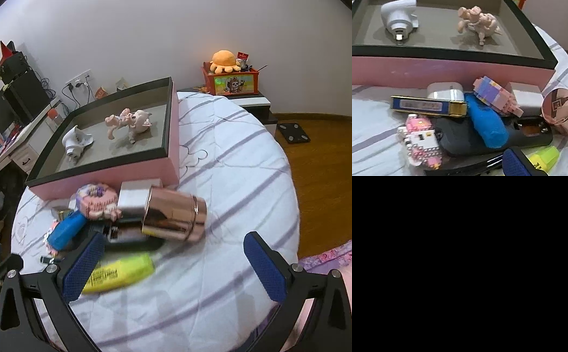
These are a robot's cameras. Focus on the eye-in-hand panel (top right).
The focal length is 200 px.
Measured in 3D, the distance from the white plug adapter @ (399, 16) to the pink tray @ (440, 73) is one hundred twelve millimetres.
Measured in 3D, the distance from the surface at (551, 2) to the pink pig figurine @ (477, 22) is one thousand three hundred ninety-seven millimetres.
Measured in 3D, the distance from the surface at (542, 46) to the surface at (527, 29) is fifty-two millimetres.
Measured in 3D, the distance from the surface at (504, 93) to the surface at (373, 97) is one hundred forty-three millimetres.
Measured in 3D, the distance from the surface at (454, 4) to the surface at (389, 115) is two hundred eighty-four millimetres.
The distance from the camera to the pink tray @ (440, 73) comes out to two hundred twenty-eight millimetres.
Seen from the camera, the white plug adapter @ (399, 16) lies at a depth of two hundred sixty-eight millimetres.
